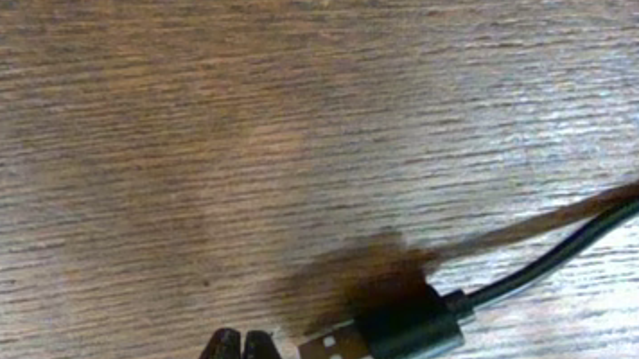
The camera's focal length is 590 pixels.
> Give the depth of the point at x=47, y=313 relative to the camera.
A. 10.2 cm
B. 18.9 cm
A.
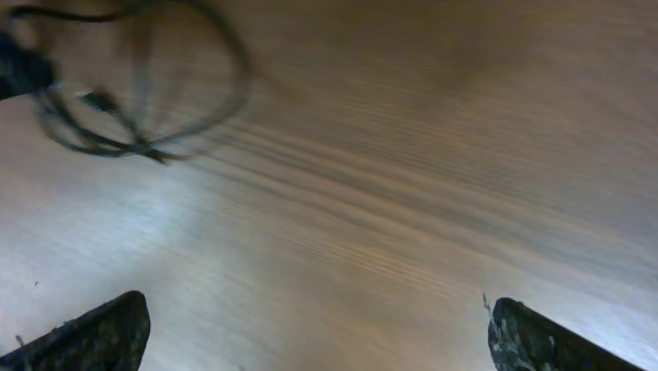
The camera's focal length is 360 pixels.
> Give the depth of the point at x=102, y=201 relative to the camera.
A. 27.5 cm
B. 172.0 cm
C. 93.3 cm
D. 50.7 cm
A.
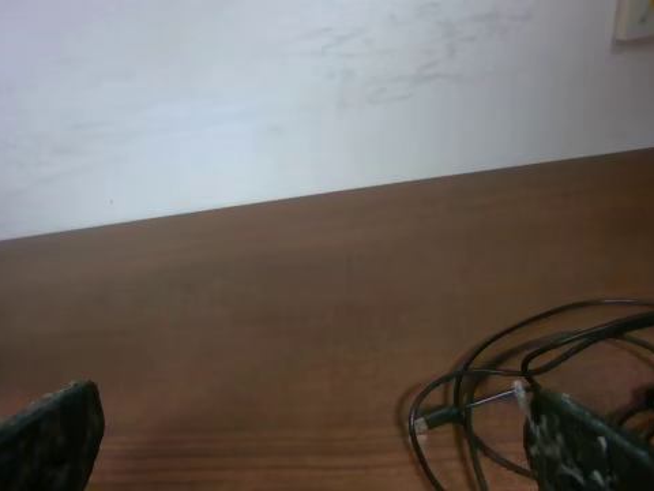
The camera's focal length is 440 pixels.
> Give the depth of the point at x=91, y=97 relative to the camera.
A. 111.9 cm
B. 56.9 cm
B.
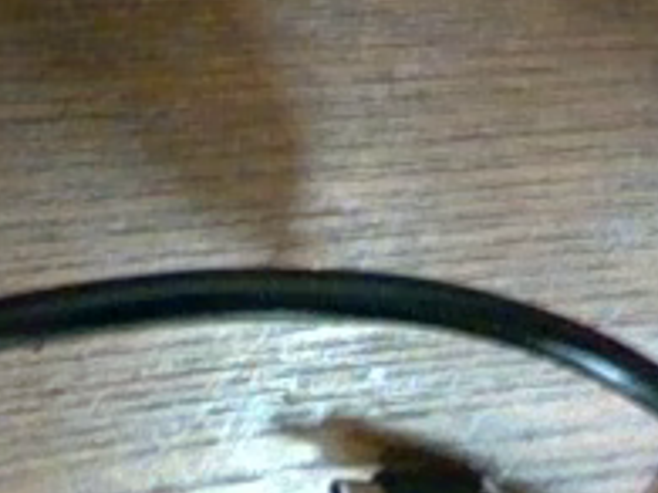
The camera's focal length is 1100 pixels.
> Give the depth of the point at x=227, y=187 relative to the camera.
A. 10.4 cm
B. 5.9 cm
A.
